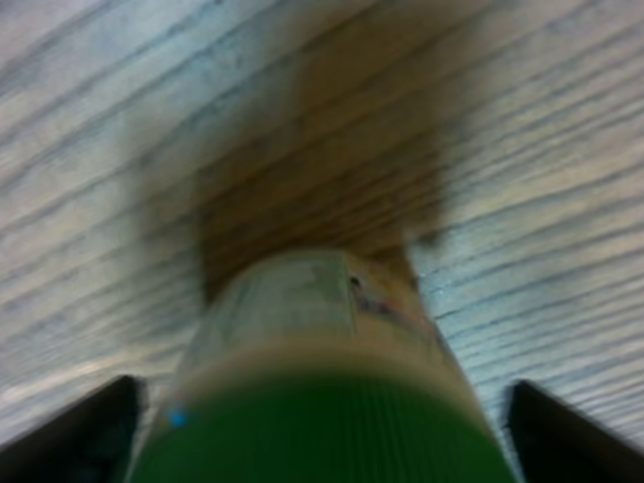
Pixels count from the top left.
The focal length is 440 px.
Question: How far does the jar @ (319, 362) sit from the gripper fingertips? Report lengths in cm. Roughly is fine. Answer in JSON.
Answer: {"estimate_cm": 3}

